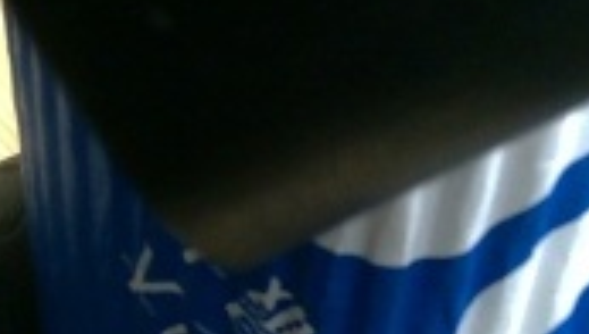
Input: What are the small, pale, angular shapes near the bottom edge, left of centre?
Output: White printed characters or lettering
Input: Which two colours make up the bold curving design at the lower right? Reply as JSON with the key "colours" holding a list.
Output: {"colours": ["blue", "white"]}
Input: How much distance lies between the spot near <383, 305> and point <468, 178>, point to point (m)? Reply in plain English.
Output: The distance is about 0.010 meters.
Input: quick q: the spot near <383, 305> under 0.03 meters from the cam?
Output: No.
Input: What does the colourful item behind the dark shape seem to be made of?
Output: It looks like thin, slightly shiny plastic or coated material, though the blur makes it hard to be certain.
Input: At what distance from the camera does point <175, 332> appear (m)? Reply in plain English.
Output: Its depth is about 0.055 meters.
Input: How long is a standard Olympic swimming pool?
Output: 50 metres
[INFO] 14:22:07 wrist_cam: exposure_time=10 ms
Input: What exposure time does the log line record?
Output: 10 ms
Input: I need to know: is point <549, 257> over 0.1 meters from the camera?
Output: No.
